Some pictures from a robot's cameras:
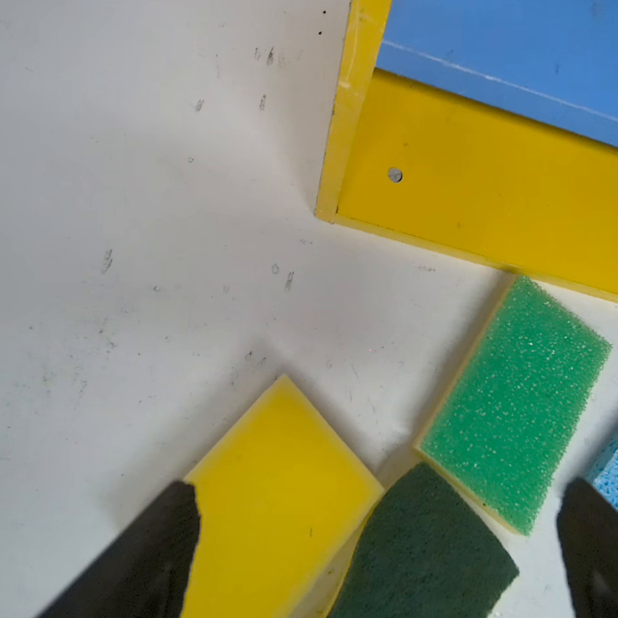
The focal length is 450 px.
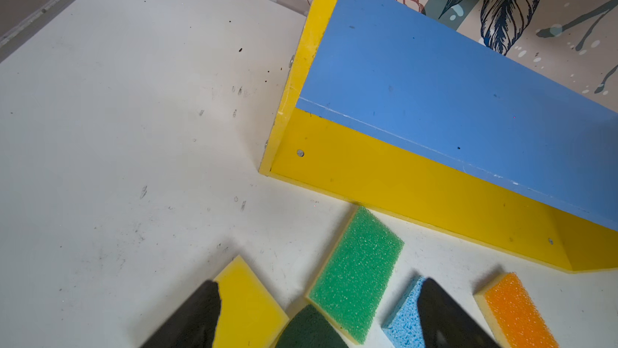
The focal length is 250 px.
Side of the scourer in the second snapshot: right.
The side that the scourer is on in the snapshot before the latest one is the right.
